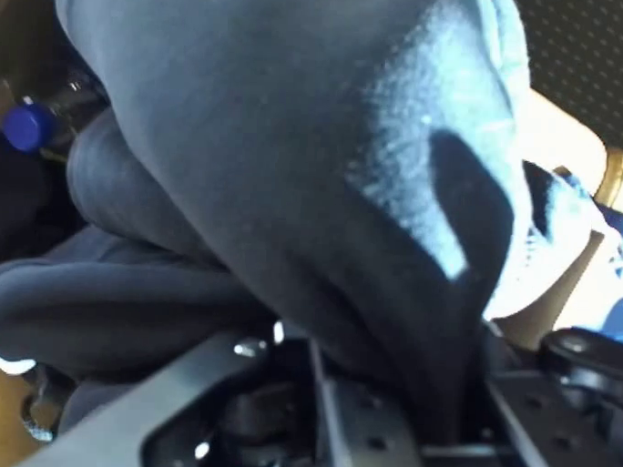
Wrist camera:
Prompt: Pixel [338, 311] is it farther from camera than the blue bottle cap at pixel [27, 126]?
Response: no

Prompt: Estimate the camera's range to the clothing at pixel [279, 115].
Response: 11 centimetres

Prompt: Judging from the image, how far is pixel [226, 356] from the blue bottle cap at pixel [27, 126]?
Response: 37 centimetres

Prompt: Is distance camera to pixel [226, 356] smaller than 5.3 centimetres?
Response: no

